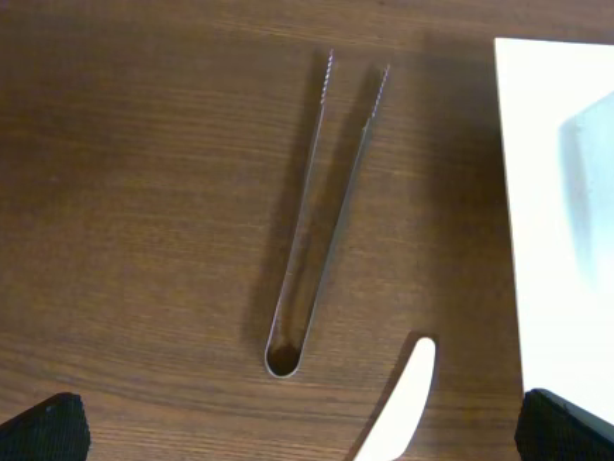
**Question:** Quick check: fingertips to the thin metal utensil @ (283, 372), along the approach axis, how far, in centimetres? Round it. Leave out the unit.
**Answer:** 15

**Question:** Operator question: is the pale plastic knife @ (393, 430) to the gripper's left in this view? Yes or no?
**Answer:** no

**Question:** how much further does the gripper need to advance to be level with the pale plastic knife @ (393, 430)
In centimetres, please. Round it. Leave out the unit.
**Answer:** 13

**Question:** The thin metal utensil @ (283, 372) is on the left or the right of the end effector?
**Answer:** left

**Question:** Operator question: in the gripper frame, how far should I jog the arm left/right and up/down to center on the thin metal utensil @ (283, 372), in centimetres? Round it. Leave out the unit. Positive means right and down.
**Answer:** [-1, 12]

